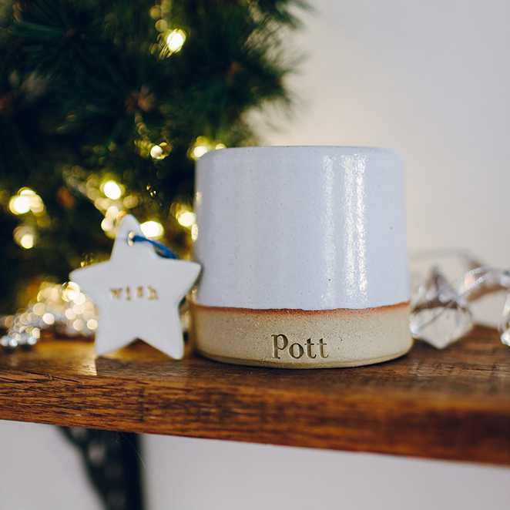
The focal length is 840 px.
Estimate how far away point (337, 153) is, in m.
0.323
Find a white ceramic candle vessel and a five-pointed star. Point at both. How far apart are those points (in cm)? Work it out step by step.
White ceramic candle vessel: pixel (300, 257), depth: about 32.0 cm
Five-pointed star: pixel (137, 293), depth: about 35.3 cm
Difference across the image: about 6.9 cm
Depth difference = 35.3 - 32.0 = 3.3 cm
Total distance = sqrt(difference across the image^2 + depth difference^2) = sqrt(6.9^2 + 3.3^2) = 7.6 cm
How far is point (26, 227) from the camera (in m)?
0.427
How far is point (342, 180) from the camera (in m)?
0.324
